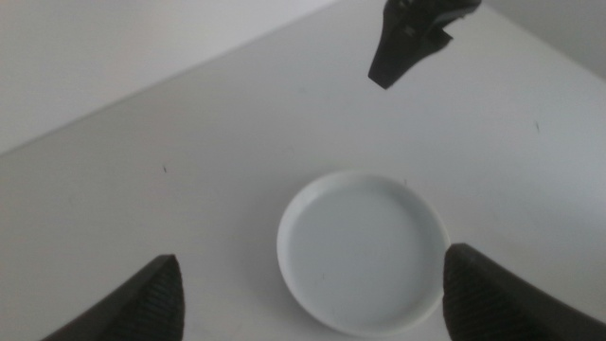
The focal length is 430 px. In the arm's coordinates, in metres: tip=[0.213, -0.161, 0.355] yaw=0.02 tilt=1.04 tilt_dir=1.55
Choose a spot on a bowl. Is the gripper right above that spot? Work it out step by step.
Bowl: at (312, 294)
Going straight down, the gripper lands: below the picture
Gap right in the picture ≈ 0.021 m
Gap up in the picture ≈ 0.135 m
Picture right, in the arm's axes = (cos(yaw), sin(yaw)) = (cos(0.02), sin(0.02)) = (1.000, 0.020)
Picture up, in the arm's axes = (-sin(yaw), cos(yaw)) = (-0.020, 1.000)
Move = gap right × picture right + gap up × picture up = 0.021 × (1.000, 0.020) + 0.135 × (-0.020, 1.000) = (0.018, 0.135) m
Target = tip + move = (0.213, -0.161) + (0.018, 0.135) = (0.231, -0.026) m
Length of the move = √(0.018² + 0.135²) = 0.136 m
Lined up (within 0.02 m)? 0.136 ≥ 0.02, so no
